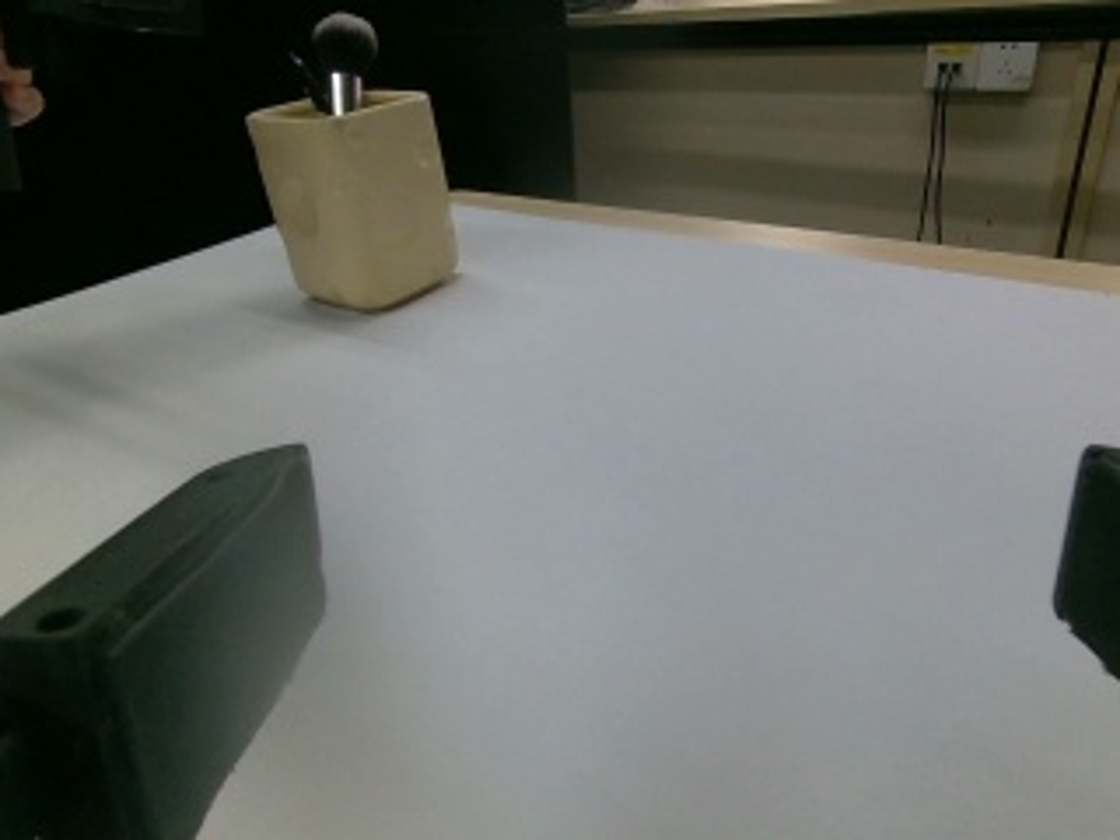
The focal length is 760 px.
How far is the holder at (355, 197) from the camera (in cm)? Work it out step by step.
True size: about 10.5 cm
Opposite edges: (338, 116), (387, 309)
Size in the image = sqrt((387 - 338)^2 + (309 - 116)^2) = 199 px
Depth = focal length * true size / size in the image = 760 * 10.5 / 199 = 40.1 cm
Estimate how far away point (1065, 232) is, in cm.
133.2
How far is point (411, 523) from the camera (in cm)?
26.7
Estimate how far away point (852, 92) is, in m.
1.410
